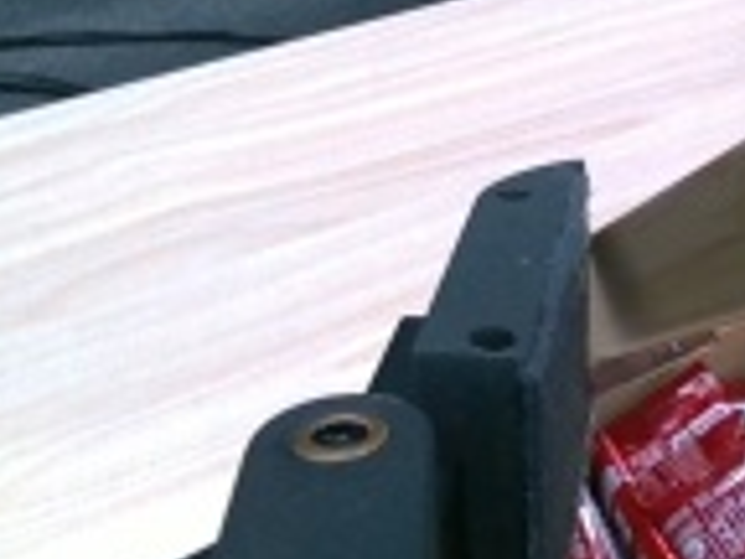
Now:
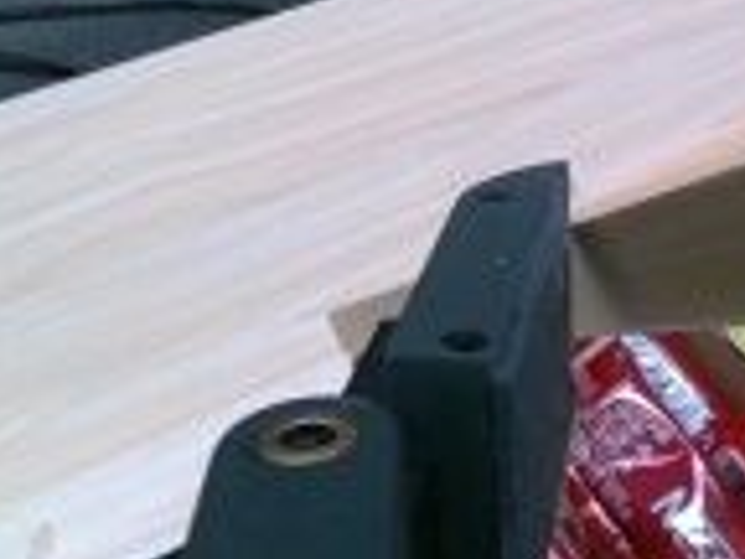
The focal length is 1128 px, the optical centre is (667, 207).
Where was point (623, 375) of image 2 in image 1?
[744, 453]
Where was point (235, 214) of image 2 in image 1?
[276, 243]
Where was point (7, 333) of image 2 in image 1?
[14, 363]
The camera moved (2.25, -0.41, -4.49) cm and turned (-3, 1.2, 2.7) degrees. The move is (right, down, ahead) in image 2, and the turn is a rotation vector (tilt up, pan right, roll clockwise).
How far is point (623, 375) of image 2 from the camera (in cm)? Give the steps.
Match in image 1: (744, 453)
Lens distortion: small
Corrected for the turn = (744, 453) rotated by (3, -1.2, -2.7) degrees = (730, 388)
Shift in x = 730 - 623 = 107 px
Pixels from centre = 730 - 667 = 63 px
Depth = (focal length * move right - pixels from centre * move ahead) / shift = (1128 * 2.25 - 63 * (-4.49)) / 107 = (2538 - (-282.87)) / 107 = 2820.87 / 107 = 26.4 cm
